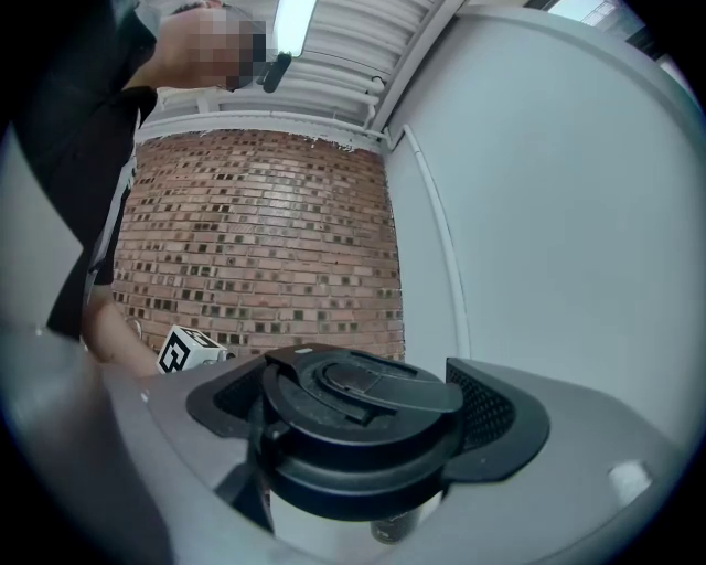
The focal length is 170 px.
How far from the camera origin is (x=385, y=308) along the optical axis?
2.952ft

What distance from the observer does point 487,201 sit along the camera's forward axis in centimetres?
46.9

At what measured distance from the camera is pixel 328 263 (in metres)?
0.85

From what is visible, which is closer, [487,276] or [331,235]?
[487,276]

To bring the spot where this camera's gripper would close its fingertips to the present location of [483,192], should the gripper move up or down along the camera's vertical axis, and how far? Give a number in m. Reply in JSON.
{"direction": "up", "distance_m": 0.365}

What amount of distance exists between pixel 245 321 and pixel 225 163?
100.1 cm

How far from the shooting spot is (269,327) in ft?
2.23

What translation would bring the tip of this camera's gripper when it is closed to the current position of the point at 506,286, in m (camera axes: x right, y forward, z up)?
(0.464, 0.305, 0.029)

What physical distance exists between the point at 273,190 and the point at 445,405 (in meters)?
1.11

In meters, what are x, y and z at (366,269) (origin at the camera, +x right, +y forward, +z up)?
(0.049, 0.919, 0.050)

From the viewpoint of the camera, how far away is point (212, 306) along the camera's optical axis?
0.61 metres

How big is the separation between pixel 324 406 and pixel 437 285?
73.7 cm

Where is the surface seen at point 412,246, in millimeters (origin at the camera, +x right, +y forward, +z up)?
(299, 891, 178)

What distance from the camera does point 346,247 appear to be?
2.991ft

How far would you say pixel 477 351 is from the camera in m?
0.48

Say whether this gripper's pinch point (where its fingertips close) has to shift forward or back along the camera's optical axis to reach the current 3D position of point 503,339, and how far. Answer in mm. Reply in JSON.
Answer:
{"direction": "forward", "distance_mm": 295}

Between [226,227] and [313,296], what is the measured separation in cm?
58.2

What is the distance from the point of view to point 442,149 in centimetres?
64.5

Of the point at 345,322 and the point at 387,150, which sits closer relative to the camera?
the point at 345,322

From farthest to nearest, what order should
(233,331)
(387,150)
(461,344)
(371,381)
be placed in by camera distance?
(387,150) > (233,331) > (461,344) > (371,381)

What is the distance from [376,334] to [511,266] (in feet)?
2.19

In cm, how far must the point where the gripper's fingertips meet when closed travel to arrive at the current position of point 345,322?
72.1

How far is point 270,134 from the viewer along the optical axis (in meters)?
0.94

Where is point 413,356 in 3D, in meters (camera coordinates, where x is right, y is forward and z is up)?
(0.290, 0.807, -0.412)

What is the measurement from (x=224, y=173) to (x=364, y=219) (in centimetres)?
93.6

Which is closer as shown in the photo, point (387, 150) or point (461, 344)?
point (461, 344)

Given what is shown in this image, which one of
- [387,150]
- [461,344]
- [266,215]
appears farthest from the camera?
[387,150]
